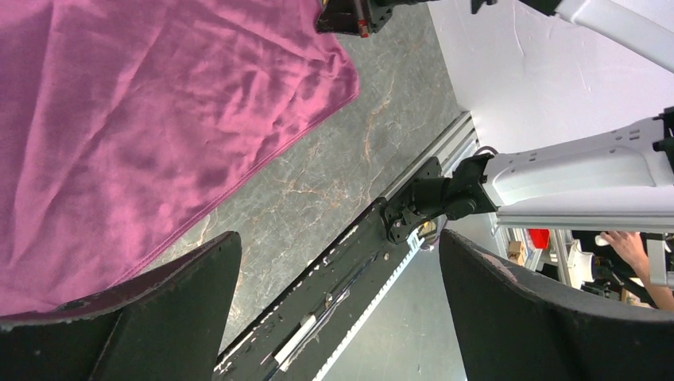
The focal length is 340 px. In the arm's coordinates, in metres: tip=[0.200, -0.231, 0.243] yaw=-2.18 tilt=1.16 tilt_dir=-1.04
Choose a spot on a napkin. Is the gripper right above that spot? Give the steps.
Napkin: at (143, 119)
Spot straight below the gripper: (165, 230)
Error right in the image: about -0.024 m
Error up in the image: about 0.100 m
Image right, in the arm's axes = (cos(yaw), sin(yaw)) = (cos(-2.18), sin(-2.18)) = (-0.572, -0.820)
Image up, in the arm's axes = (-sin(yaw), cos(yaw)) = (0.820, -0.572)
Move = error right * image right + error up * image up = -0.024 * (-0.572, -0.820) + 0.100 * (0.820, -0.572) = (0.096, -0.038) m
New position = tip + move = (0.200, -0.231) + (0.096, -0.038) = (0.296, -0.269) m
Distance to move = sqrt(0.096^2 + (-0.038)^2) = 0.103 m
Lined up (within 0.02 m)? 0.103 >= 0.02, so no
